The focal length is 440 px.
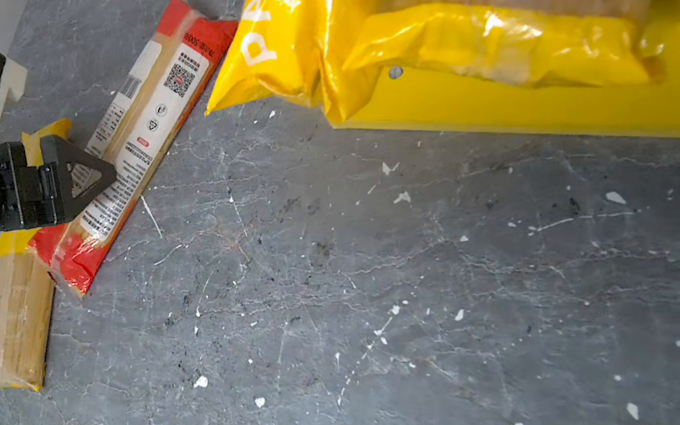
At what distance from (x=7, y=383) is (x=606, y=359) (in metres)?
0.465

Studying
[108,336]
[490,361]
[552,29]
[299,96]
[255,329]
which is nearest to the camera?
[552,29]

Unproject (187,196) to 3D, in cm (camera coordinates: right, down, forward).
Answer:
(-14.1, -1.4, 38.5)

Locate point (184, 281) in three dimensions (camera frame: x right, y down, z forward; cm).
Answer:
(-13.4, 5.6, 35.8)

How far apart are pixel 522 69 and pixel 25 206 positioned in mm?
335

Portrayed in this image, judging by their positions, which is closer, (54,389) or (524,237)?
(524,237)

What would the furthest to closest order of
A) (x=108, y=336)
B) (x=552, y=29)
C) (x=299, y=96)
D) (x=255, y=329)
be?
(x=108, y=336)
(x=255, y=329)
(x=299, y=96)
(x=552, y=29)

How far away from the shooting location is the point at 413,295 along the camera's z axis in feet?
1.008

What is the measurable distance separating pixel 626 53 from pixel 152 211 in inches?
13.93

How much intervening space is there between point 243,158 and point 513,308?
222mm

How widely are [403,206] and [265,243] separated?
0.346 feet

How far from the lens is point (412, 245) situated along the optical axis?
0.316m

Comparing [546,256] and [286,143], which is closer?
[546,256]

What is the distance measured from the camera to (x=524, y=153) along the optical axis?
316 millimetres

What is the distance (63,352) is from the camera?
1.225 ft

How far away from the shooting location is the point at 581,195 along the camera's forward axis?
0.301 meters

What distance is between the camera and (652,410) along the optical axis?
0.262 meters

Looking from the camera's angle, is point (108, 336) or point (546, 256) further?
point (108, 336)

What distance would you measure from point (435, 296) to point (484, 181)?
7.6 centimetres

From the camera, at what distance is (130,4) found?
0.493 metres

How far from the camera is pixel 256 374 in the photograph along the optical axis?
0.317m

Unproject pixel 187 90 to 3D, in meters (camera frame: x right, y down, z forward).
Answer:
(-0.144, -0.108, 0.397)

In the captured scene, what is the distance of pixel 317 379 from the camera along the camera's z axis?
306 millimetres
